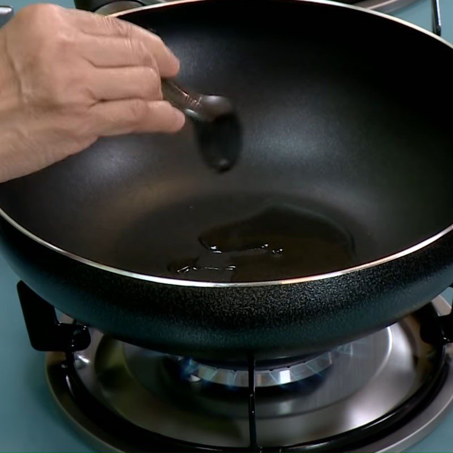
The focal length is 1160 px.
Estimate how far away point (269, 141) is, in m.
0.830
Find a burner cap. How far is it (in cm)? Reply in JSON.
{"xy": [260, 375], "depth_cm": 66.4}
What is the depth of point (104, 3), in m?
0.833
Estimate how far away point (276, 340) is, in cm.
56.6
